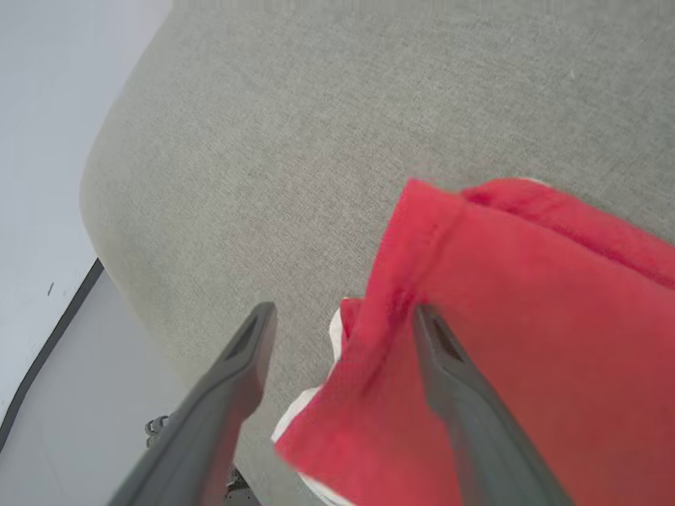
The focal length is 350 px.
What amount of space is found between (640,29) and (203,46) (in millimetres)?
311

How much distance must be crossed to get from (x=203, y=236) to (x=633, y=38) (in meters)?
0.273

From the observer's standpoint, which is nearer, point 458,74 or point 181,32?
point 458,74

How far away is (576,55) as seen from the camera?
16.8 cm

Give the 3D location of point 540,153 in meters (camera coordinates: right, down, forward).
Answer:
(0.097, -0.047, 0.163)

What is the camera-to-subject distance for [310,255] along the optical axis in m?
0.207

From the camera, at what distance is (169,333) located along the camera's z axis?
0.246 m

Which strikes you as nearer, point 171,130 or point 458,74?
point 458,74

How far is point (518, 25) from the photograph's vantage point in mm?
185

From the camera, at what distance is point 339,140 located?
0.214 meters

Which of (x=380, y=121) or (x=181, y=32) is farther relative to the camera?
(x=181, y=32)

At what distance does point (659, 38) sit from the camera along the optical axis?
0.154m

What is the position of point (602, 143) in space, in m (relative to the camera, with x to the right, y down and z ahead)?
(0.120, -0.050, 0.153)

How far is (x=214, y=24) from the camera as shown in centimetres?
30.6

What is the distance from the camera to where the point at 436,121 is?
190mm

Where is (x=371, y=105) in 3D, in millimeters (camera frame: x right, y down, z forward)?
(21, -90, 211)

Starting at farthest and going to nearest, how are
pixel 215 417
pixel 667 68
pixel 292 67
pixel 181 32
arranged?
pixel 181 32, pixel 292 67, pixel 667 68, pixel 215 417

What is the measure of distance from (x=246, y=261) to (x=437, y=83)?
159 millimetres

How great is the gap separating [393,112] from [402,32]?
58 millimetres

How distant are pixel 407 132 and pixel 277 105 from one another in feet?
0.335

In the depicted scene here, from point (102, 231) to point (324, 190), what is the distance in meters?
0.224

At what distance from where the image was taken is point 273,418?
0.200 metres

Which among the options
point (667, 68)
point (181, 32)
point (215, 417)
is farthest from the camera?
point (181, 32)
